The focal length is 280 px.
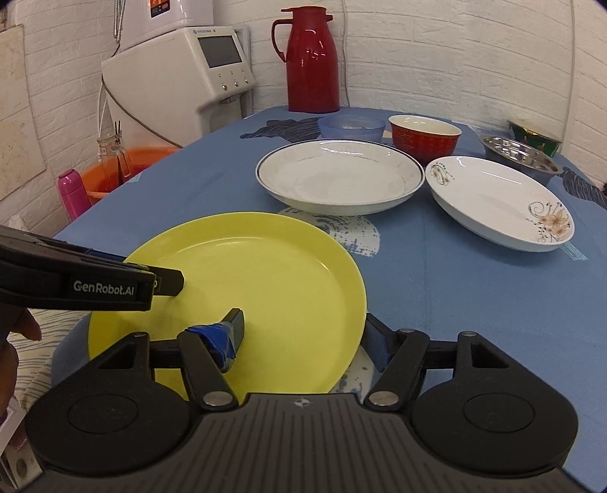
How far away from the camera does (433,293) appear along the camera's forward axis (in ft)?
0.602

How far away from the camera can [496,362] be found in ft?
0.217

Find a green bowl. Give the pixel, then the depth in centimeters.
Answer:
[535,136], 44.8 centimeters

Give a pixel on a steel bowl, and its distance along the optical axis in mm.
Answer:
(519, 153), 337 mm

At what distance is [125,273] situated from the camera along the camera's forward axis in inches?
4.07

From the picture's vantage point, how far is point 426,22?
508 mm

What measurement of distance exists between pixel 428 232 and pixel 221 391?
0.229 m

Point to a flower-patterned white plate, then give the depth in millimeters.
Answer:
(500, 206), 268 millimeters

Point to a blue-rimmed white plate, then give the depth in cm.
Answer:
[339, 176], 31.8 cm

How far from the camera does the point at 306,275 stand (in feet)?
0.574

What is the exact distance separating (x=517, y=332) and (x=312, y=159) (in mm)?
295

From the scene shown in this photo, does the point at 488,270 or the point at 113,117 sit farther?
the point at 113,117

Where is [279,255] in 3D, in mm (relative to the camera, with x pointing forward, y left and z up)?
(190, 16, -6)

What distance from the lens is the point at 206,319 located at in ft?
0.505

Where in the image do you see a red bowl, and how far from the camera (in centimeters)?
[425,138], 32.0 centimeters

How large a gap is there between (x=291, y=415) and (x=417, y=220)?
24.0 centimetres

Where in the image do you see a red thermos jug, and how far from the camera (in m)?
[311, 60], 0.591 m

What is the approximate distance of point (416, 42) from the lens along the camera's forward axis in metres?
0.555

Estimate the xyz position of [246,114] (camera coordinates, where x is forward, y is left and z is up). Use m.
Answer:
(0.843, 0.188, 0.433)

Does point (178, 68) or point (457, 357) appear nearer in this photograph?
point (457, 357)

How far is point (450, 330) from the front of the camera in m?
0.158

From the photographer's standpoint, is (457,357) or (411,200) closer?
(457,357)

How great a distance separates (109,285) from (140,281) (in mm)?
17
